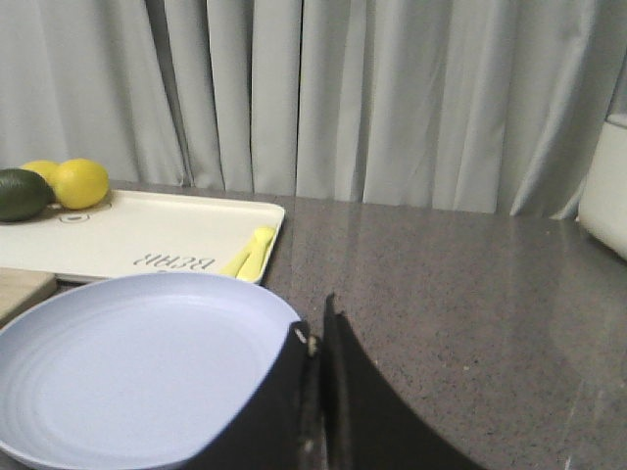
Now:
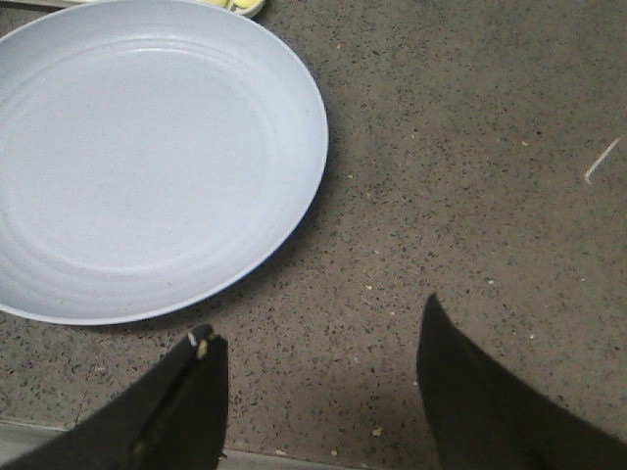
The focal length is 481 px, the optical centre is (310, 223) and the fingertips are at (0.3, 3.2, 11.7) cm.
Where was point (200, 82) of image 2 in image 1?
[208, 326]
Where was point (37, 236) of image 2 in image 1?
[59, 428]
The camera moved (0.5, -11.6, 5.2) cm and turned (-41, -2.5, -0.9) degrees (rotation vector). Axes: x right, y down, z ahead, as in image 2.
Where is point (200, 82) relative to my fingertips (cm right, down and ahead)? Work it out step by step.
Same point in image 1: (208, 326)
Lens distortion: small
Corrected for the turn = (208, 326) rotated by (41, 2.5, 0.9) degrees = (221, -44)
Shift in y = -44 - 82 = -126 px
Pixels from centre = -44 - 223 = -267 px
Depth = (focal length × move down - pixels from centre × move ahead) / shift = (481 × (-11.6) - (-267) × 5.2) / (-126) = (-5579.6 - (-1388.4)) / (-126) = -4191.2 / (-126) = 33.3 cm
Right of the camera = (x - centre x) × depth / focal length = (200 - 310) × 33.3 / 481 = -7.6 cm
Down from the camera = (y - centre y) × depth / focal length = (82 - 223) × 33.3 / 481 = -9.8 cm
Offset = (right, down, depth) - fingertips = (-7.6, -9.8, 33.3) - (0.3, 3.2, 11.7) = (-7.9, -13.0, 21.6) cm
Between the fingers? no
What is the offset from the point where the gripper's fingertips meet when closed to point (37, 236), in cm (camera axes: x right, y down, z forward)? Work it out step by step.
Same point in image 1: (59, 428)
Lens distortion: small
Corrected for the turn = (59, 428) rotated by (41, 2.5, 0.9) degrees = (92, 63)
Shift in y = 63 - 236 = -173 px
Pixels from centre = 63 - 223 = -160 px
Depth = (focal length × move down - pixels from centre × move ahead) / shift = (481 × (-11.6) - (-160) × 5.2) / (-173) = (-5579.6 - (-832)) / (-173) = -4747.6 / (-173) = 27.4 cm
Right of the camera ≈ -15.3 cm
Down from the camera ≈ 0.7 cm
Offset = (right, down, depth) - fingertips = (-15.3, 0.7, 27.4) - (0.3, 3.2, 11.7) = (-15.6, -2.5, 15.7) cm
Between the fingers? no
